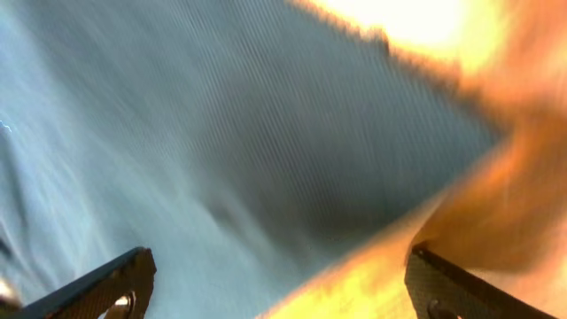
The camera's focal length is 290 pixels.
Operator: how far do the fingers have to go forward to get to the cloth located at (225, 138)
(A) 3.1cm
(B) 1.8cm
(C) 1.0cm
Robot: (A)
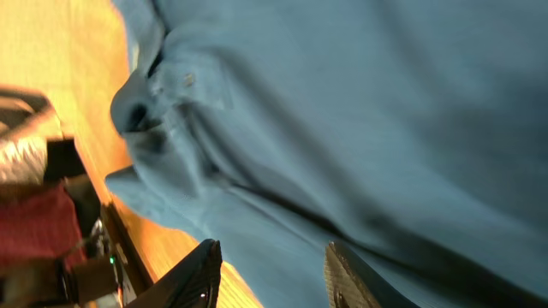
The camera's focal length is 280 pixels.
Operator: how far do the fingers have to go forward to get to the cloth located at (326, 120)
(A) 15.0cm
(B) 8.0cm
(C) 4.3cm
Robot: (B)
